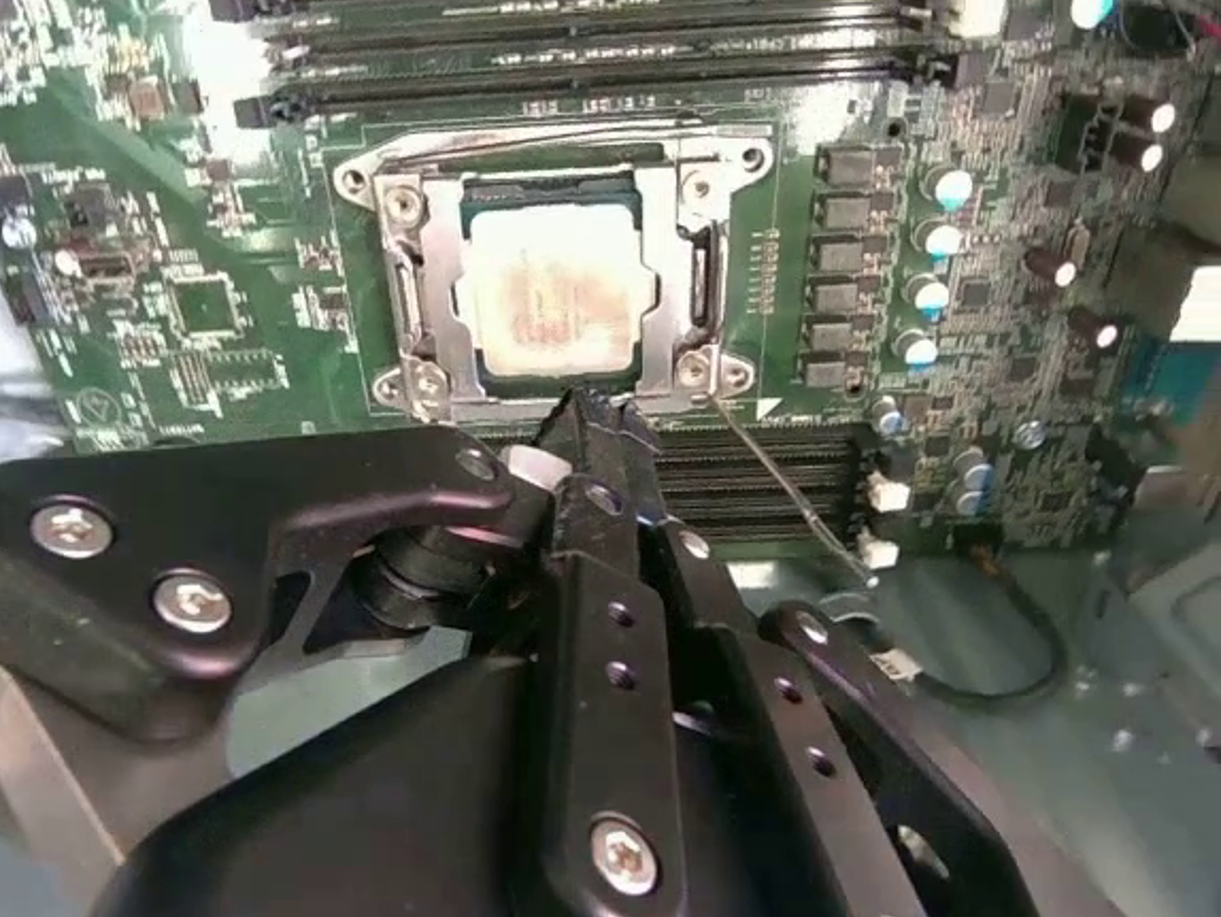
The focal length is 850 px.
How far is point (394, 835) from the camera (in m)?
0.063
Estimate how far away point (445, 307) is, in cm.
21.1
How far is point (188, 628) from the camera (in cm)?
6.7
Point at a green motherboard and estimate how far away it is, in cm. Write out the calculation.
Pixel: (288, 205)
Opposite edges: (5, 264), (1113, 264)
Apparent size = 1113 - 5 = 1108 px
True size: about 27.9 cm
Depth = focal length * true size / apparent size = 850 * 27.9 / 1108 = 21.4 cm
